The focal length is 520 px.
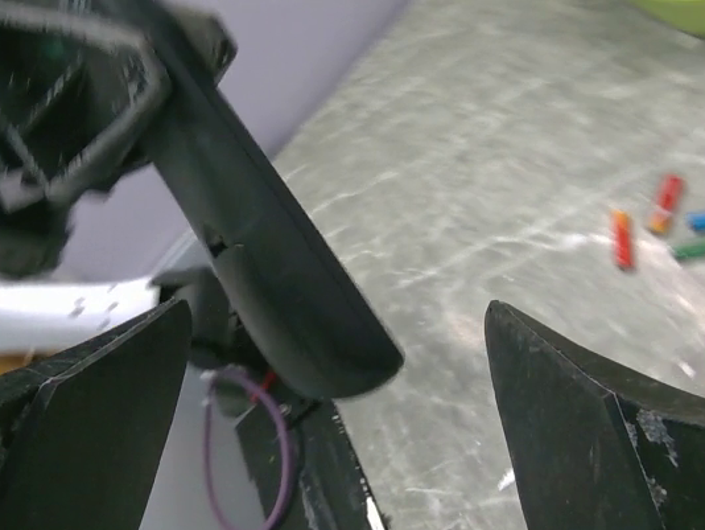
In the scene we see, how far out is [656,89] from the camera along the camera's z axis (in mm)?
404

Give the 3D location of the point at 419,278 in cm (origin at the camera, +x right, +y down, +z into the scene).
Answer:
(6.3, 1.2, 49.3)

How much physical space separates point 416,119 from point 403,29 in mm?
149

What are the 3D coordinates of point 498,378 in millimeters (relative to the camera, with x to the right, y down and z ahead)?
(38, 30, 138)

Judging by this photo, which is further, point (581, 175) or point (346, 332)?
point (581, 175)

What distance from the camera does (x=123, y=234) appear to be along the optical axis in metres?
0.765

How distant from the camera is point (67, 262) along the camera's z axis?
76.2cm

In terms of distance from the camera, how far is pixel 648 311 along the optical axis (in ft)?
1.174

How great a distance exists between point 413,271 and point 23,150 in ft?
1.214

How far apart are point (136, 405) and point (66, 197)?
0.335ft

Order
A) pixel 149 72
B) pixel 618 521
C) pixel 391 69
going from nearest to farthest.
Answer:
pixel 618 521 → pixel 149 72 → pixel 391 69

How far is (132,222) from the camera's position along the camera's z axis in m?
0.757

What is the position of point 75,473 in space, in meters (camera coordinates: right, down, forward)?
(-0.048, 0.037, 0.091)

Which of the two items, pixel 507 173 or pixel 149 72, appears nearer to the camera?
pixel 149 72

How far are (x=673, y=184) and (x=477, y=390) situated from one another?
212 millimetres

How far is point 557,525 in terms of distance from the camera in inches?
3.84

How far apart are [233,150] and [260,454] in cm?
45.6

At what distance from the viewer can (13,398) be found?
0.258 ft

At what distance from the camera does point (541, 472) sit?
0.106 m

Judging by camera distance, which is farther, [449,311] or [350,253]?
[350,253]

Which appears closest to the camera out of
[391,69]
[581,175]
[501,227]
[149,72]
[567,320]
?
[149,72]

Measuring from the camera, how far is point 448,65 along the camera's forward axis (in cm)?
56.3

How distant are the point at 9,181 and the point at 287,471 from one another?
39.1cm
